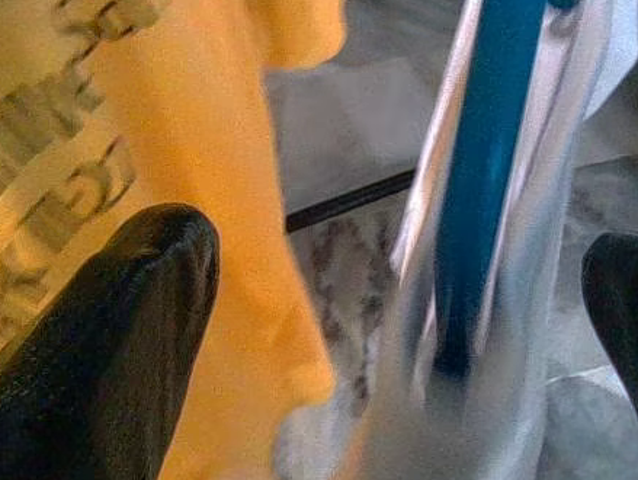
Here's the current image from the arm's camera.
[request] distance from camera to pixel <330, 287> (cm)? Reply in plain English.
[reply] Pixel <330, 287> has a depth from the camera of 85.8 centimeters.
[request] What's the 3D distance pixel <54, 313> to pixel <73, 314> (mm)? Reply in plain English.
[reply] Going straight from pixel <54, 313> to pixel <73, 314> covers 3 millimeters.
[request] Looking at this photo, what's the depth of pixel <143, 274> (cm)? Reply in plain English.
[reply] Along the camera's viewing axis, pixel <143, 274> is 7.7 centimeters out.
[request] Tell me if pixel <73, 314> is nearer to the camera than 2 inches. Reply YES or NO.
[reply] NO
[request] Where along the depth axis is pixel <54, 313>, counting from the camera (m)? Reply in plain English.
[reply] Seen from the camera, pixel <54, 313> lies at a depth of 0.072 meters.
